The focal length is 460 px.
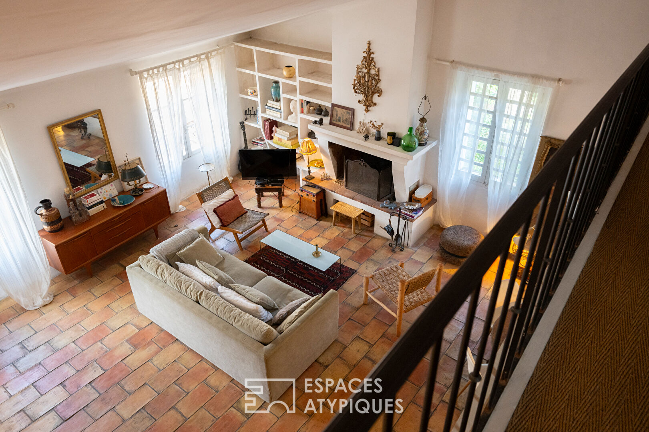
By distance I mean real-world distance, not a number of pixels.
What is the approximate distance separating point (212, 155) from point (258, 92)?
1320 millimetres

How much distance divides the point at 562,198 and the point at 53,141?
19.5ft

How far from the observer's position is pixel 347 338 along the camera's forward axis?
4938 mm

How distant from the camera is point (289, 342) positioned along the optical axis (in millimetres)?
4062

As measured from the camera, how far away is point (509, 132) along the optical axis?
5.39 metres

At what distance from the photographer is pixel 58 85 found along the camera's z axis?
213 inches

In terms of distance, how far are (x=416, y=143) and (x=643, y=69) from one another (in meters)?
3.93

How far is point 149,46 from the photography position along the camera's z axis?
7.09 ft

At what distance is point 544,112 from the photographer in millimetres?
5043

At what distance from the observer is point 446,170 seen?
6152mm

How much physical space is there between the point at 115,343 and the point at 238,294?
5.36ft

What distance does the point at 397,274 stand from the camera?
5.27 meters

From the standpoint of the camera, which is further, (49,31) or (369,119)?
(369,119)

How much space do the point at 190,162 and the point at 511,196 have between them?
16.3 feet

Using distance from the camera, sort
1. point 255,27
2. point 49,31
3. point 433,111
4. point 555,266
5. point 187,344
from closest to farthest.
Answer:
point 49,31 < point 555,266 < point 255,27 < point 187,344 < point 433,111

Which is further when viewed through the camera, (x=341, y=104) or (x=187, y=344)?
(x=341, y=104)

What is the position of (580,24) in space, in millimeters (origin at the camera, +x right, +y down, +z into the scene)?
(2541, -1903, 4527)

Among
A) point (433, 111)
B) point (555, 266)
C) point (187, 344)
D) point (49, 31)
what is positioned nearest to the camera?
point (49, 31)

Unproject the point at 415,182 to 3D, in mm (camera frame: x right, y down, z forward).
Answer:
(1277, -470, 6406)

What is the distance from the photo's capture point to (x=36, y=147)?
539 cm

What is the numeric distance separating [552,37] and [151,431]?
17.9 feet

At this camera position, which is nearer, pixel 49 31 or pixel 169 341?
pixel 49 31

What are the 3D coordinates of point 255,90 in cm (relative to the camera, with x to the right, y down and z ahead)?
(-118, -214, 776)
